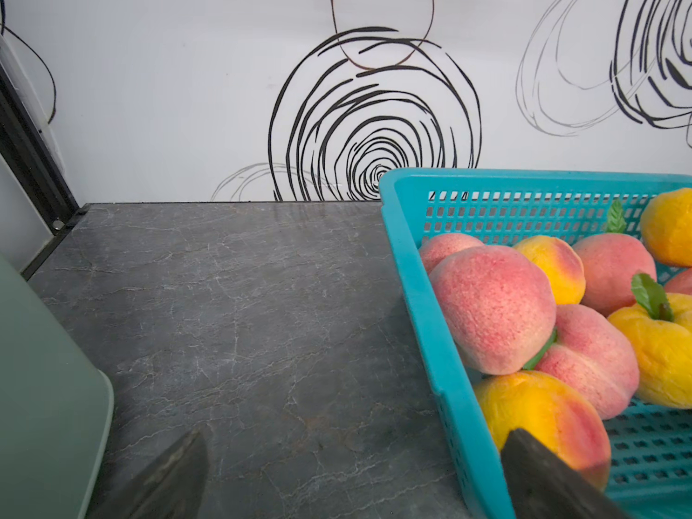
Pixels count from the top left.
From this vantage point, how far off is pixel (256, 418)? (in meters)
I'd estimate 0.220 m.
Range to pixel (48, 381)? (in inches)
Depth: 6.2 in.
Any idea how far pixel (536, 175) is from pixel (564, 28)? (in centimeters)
About 25.1 cm apart.
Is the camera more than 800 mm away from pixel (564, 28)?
No.
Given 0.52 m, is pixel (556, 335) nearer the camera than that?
Yes.
